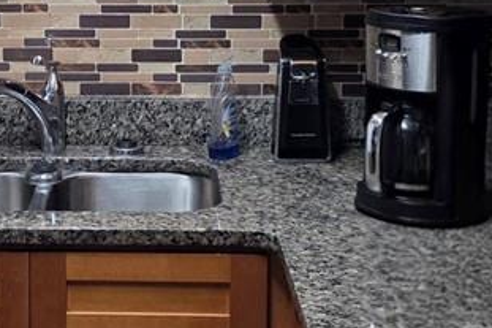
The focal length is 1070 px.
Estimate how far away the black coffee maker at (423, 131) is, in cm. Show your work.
Edge pixels: (429, 8), (421, 229)
Actual span ~ 38.6 cm
Span in the image = sqrt((429 - 421)**2 + (229 - 8)**2) = 221 px
Depth = focal length * actual span / span in the image = 1070 * 38.6 / 221 = 186.9 cm
